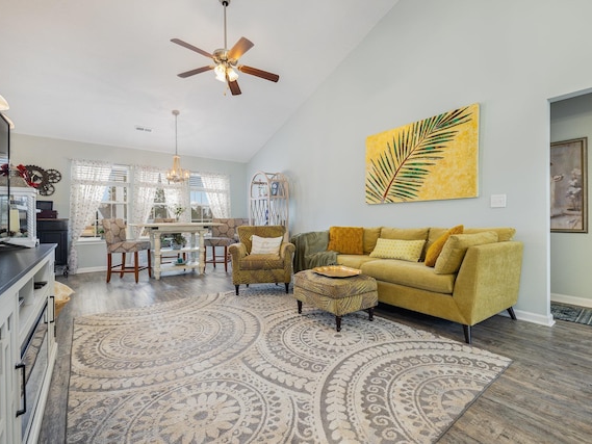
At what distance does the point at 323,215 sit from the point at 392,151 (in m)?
1.71

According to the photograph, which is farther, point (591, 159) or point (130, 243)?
point (130, 243)

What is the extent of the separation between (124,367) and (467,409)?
2081 millimetres

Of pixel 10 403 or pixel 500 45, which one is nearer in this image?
pixel 10 403

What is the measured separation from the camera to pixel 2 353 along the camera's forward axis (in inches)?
34.7

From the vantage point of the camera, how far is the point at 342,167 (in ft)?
15.5

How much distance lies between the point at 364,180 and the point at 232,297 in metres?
2.52

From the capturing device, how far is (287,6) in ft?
11.6

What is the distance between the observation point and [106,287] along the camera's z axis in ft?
13.8

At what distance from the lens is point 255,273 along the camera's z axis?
3709 mm

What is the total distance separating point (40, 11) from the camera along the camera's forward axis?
313 cm

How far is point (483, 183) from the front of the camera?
10.0 ft

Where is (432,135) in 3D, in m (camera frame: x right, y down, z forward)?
(1.63, -1.03, 3.44)

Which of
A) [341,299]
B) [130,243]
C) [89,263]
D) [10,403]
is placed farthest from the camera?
[89,263]

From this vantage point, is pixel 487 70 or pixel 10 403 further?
pixel 487 70

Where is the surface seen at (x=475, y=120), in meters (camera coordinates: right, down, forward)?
(1.91, -1.08, 3.05)

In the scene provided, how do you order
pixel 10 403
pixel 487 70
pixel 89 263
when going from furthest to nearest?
pixel 89 263 → pixel 487 70 → pixel 10 403

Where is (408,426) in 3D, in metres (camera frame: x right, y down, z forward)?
(0.54, 0.98, 1.37)

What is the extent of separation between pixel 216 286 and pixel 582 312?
4252 mm

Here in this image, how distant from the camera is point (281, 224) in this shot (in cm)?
596

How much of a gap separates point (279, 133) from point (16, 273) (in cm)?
560

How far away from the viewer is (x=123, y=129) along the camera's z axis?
5352 millimetres

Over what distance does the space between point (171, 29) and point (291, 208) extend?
3.46 meters
